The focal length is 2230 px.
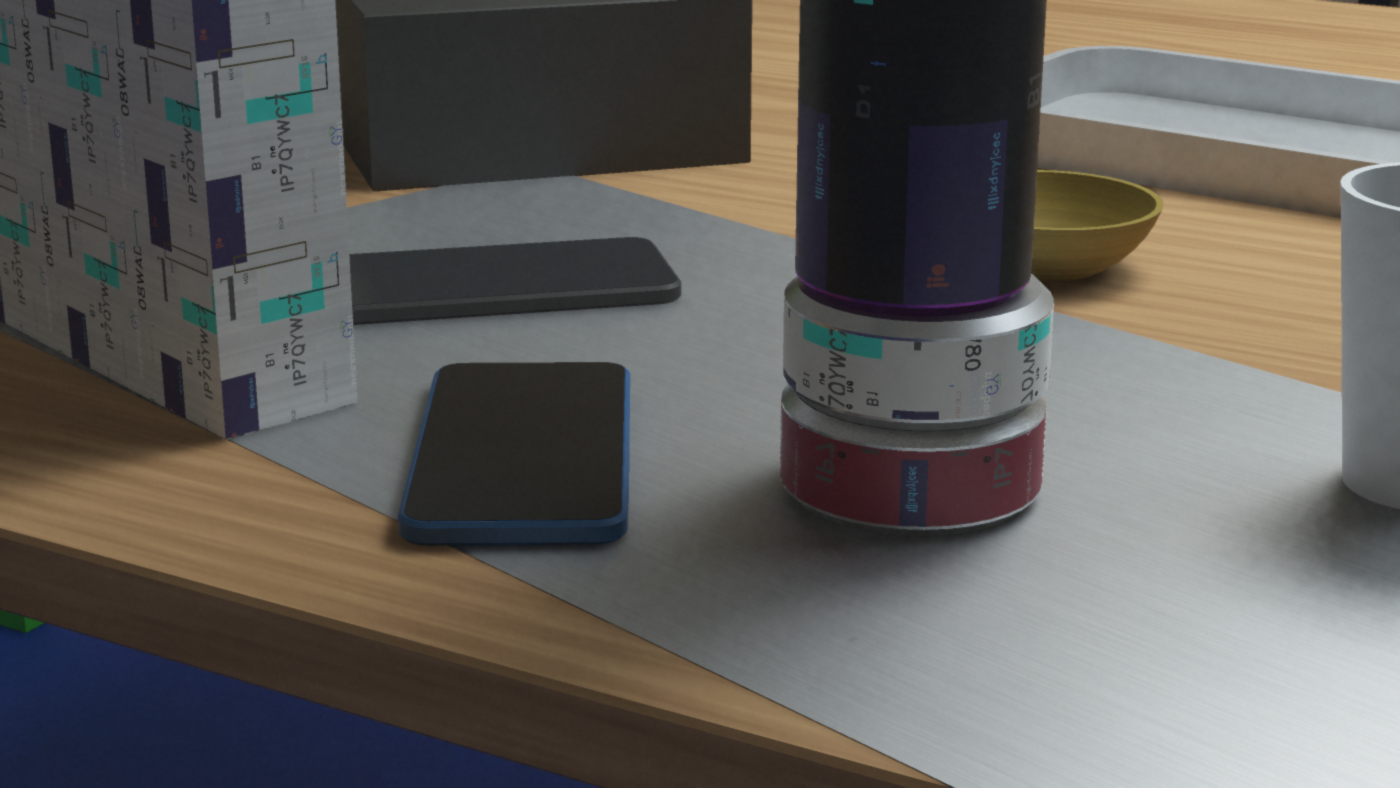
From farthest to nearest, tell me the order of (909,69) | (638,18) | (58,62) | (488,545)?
(638,18), (58,62), (488,545), (909,69)

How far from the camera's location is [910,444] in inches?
26.70

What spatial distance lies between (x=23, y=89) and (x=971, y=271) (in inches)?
14.63

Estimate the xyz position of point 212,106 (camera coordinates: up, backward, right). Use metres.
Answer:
(0.094, -0.728, -0.159)

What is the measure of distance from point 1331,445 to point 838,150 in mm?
223

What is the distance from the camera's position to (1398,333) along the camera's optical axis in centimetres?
69.0

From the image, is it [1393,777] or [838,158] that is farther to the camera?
[838,158]

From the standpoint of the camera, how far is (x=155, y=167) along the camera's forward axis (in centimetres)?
75.7

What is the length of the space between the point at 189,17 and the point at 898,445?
266 mm

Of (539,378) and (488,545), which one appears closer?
(488,545)

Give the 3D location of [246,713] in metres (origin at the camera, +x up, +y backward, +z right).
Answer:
(-0.294, -2.049, -0.417)

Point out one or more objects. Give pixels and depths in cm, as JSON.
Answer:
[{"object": "phone", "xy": [509, 279], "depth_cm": 91.2}]

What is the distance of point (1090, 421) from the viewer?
0.785 meters

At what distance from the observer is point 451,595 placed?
653 millimetres

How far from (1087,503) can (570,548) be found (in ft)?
0.552

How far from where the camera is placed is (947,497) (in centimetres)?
68.4

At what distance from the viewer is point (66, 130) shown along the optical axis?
2.628 ft

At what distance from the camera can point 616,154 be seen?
1.102 m
